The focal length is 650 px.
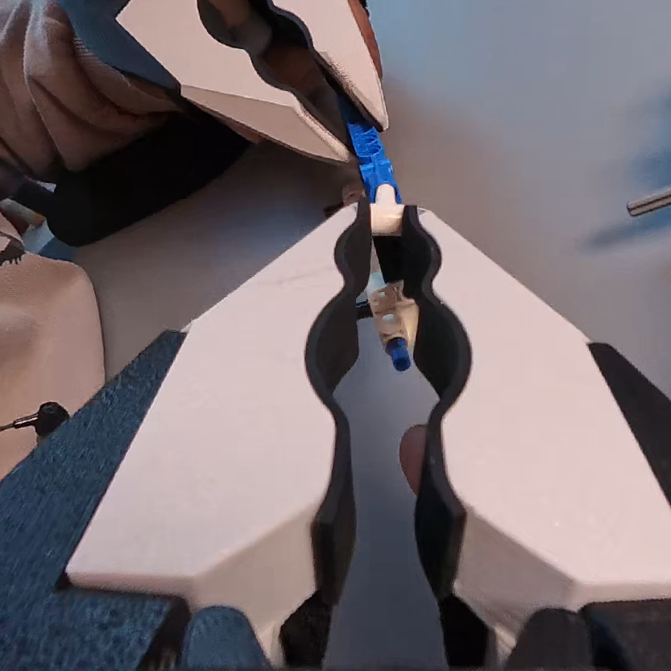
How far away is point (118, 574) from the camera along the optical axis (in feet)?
0.226

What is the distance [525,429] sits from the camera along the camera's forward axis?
0.261ft

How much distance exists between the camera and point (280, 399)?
86mm

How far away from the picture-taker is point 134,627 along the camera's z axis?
64mm

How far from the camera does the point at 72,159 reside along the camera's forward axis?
1.249ft

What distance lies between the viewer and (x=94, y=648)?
63mm

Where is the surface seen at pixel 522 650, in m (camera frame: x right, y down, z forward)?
(0.017, 0.028, 0.060)

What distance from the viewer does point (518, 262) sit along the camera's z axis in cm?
19.3

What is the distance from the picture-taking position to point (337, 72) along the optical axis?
181 mm

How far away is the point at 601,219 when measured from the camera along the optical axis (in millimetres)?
179
